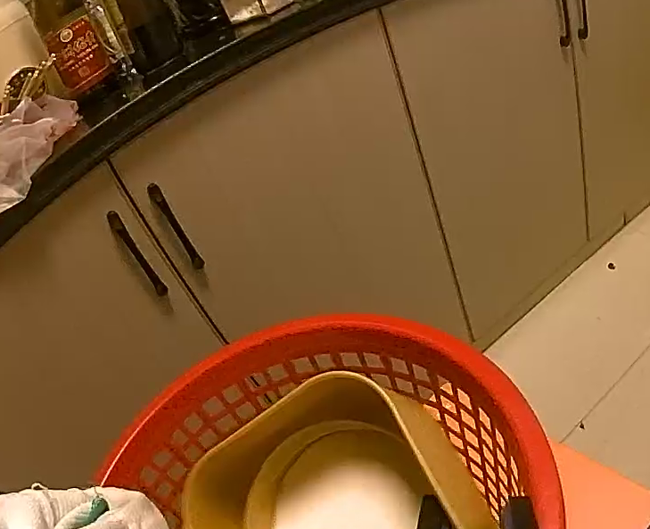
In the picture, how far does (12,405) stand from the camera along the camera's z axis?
602mm

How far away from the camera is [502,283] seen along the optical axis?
1.04 metres

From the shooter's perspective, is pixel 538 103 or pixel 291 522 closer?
pixel 291 522

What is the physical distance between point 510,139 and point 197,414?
0.80 meters

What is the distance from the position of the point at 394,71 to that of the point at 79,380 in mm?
580

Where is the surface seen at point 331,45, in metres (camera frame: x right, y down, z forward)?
(-0.005, -0.282, 0.671)

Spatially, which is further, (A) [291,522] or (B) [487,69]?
(B) [487,69]

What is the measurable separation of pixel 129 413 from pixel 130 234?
24.6cm

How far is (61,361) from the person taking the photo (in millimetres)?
627

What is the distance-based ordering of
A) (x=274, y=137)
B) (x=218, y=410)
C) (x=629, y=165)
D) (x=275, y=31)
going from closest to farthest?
(x=218, y=410) < (x=275, y=31) < (x=274, y=137) < (x=629, y=165)

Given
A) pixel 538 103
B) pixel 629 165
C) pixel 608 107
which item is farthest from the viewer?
pixel 629 165

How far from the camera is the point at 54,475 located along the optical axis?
66.0cm

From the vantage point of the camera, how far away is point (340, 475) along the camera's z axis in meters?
0.13

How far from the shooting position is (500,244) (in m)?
0.99

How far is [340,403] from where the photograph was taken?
0.414 ft

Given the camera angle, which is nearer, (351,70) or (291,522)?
(291,522)

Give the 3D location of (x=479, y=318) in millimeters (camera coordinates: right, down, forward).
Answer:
(304, 106, 1047)

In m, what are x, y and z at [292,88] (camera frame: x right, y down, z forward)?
(-0.049, -0.222, 0.671)

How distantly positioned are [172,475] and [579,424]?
2.891 ft

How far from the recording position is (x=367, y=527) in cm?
12.0

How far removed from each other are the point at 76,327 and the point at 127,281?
8.5cm

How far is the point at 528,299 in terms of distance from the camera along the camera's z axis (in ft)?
3.66

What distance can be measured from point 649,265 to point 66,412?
121.9 centimetres
